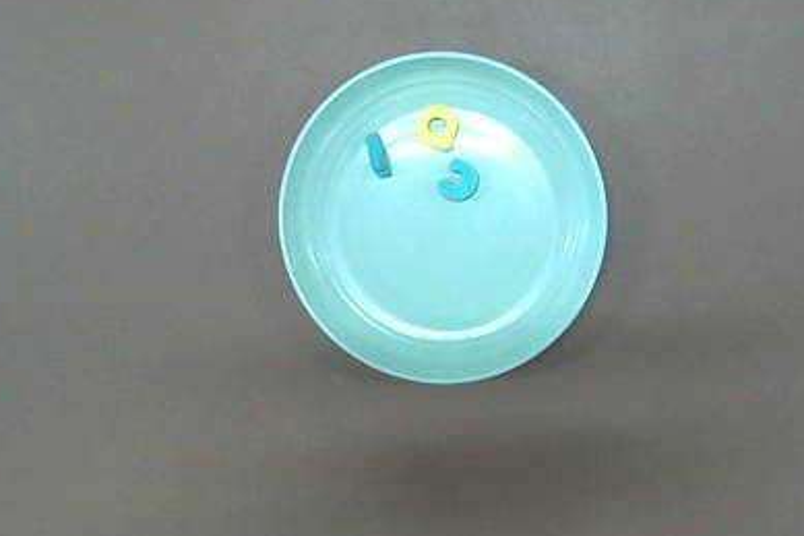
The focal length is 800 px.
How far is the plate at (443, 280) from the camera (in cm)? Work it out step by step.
Physical span ≈ 19.7 cm
Edges: (443, 52), (443, 381)
Span in pixels = 381 - 52 = 329 px
Distance = focal length × physical span / span in pixels = 800 × 19.7 / 329 = 47.9 cm
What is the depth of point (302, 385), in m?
0.53
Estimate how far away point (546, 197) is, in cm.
49.3
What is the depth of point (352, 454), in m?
0.53
